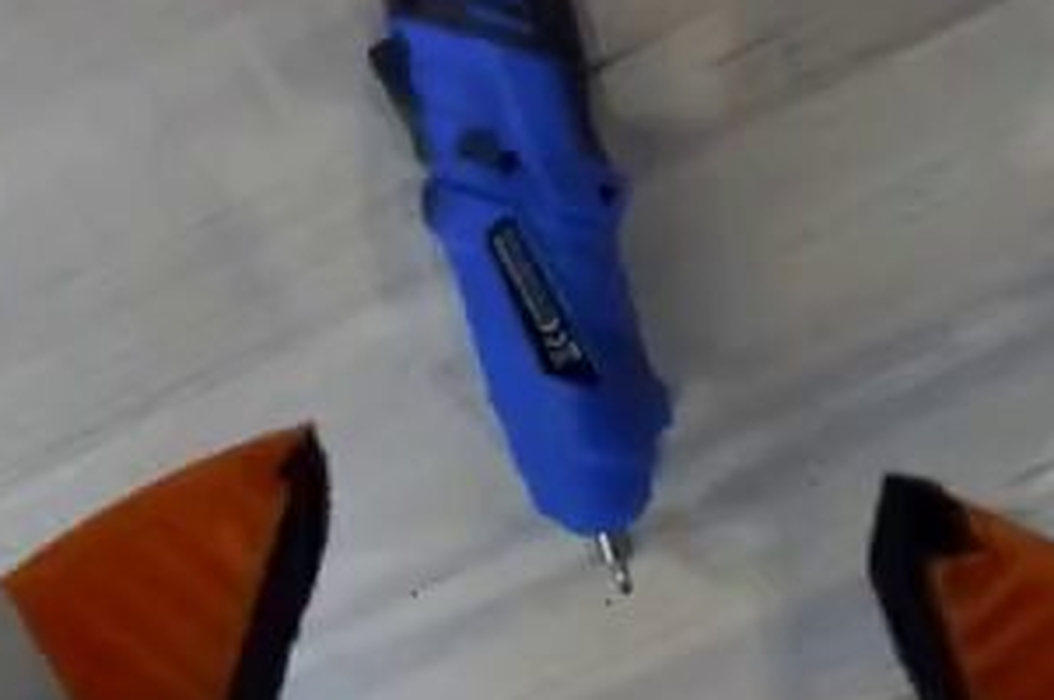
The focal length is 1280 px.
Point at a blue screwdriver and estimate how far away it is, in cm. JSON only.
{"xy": [481, 54], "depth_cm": 33.3}
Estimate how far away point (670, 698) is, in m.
0.42
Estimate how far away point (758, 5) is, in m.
0.37
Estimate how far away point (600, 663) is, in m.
0.42
